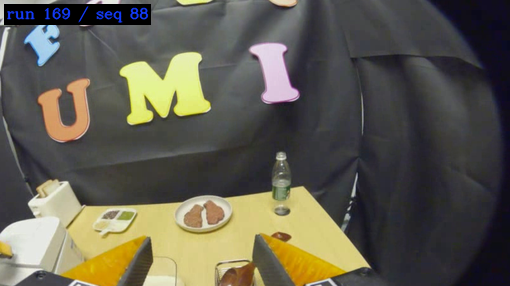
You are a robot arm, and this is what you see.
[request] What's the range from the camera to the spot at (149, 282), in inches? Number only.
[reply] 12.2
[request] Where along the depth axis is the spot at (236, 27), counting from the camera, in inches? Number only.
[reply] 30.4
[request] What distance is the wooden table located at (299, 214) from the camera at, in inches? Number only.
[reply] 24.7
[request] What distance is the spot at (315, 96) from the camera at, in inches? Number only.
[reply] 34.6
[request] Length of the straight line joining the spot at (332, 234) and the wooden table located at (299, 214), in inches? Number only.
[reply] 5.8
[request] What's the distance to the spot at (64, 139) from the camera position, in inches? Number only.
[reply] 24.3
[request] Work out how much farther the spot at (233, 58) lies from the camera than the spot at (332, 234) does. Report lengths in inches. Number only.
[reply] 11.2
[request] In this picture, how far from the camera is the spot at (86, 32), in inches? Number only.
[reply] 22.5
